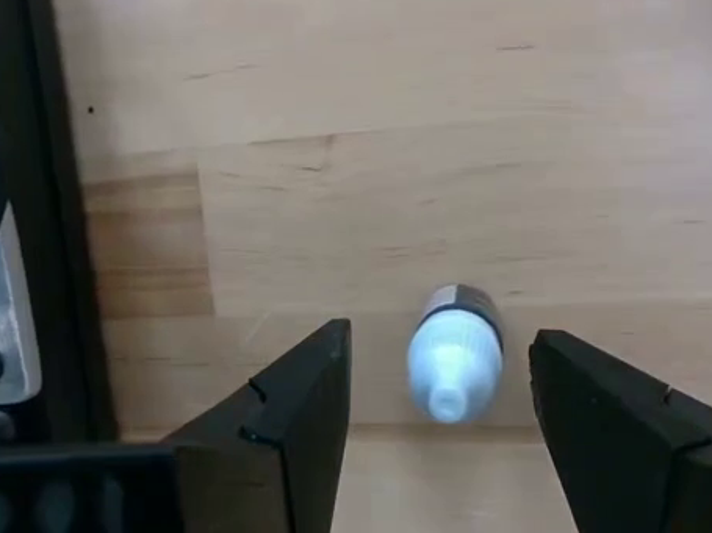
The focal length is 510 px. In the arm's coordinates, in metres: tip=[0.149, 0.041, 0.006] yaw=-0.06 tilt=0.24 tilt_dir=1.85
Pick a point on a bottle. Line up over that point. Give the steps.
Bottle: pixel (456, 346)
Going straight down, the gripper lands at: (447, 345)
Offset right in the image ≈ 0.002 m
Offset up in the image ≈ 0.005 m
Image right, in the arm's axes = (cos(yaw), sin(yaw)) = (cos(-0.06), sin(-0.06)) = (0.998, -0.060)
Image up, in the arm's axes = (-sin(yaw), cos(yaw)) = (0.060, 0.998)
Move = offset right × image right + offset up × image up = 0.002 × (0.998, -0.060) + 0.005 × (0.060, 0.998) = (0.002, 0.005) m
New position = tip + move = (0.149, 0.041) + (0.002, 0.005) = (0.151, 0.046) m
Length of the move = √(0.002² + 0.005²) = 0.005 m
Lined up to begin with (within 0.02 m)? 0.005 < 0.02, so yes
